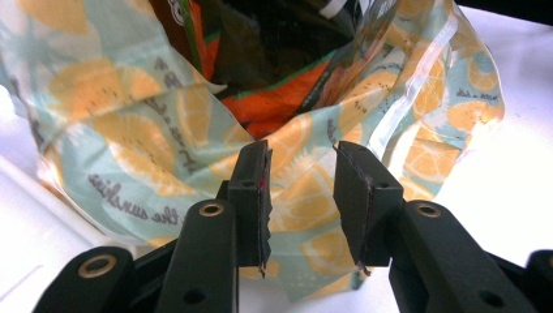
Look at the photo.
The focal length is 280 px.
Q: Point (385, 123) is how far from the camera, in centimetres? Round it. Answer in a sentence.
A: Along the camera's viewing axis, point (385, 123) is 13 cm out.
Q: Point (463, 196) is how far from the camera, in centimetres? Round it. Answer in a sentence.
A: Along the camera's viewing axis, point (463, 196) is 17 cm out.
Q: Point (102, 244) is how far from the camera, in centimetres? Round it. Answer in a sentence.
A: Along the camera's viewing axis, point (102, 244) is 13 cm out.
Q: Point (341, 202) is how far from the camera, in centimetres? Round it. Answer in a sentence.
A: Along the camera's viewing axis, point (341, 202) is 9 cm out.
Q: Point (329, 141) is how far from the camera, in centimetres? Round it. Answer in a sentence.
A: Along the camera's viewing axis, point (329, 141) is 13 cm out.
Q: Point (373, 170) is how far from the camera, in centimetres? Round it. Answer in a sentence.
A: Along the camera's viewing axis, point (373, 170) is 8 cm out.
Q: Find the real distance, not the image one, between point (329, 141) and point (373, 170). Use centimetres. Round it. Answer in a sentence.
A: The direct distance between point (329, 141) and point (373, 170) works out to 5 cm.
